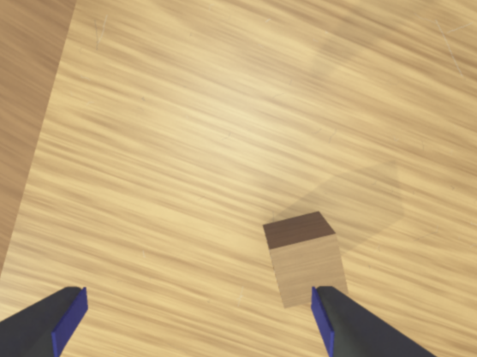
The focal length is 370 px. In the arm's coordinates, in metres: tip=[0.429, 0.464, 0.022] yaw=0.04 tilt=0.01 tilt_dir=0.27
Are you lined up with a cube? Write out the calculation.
Cube: pixel (304, 257)
Spot straight below the gripper: (208, 214)
Offset right in the image ≈ 0.049 m
Offset up in the image ≈ -0.011 m
Image right, in the arm's axes = (cos(yaw), sin(yaw)) = (cos(0.04), sin(0.04)) = (0.999, 0.040)
Image up, in the arm's axes = (-sin(yaw), cos(yaw)) = (-0.040, 0.999)
Move = offset right × image right + offset up × image up = 0.049 × (0.999, 0.040) + (-0.011) × (-0.040, 0.999) = (0.049, -0.009) m
New position = tip + move = (0.429, 0.464) + (0.049, -0.009) = (0.478, 0.455) m
Distance to move = √(0.049² + (-0.009)²) = 0.050 m
Lined up (within 0.02 m)? 0.050 ≥ 0.02, so no
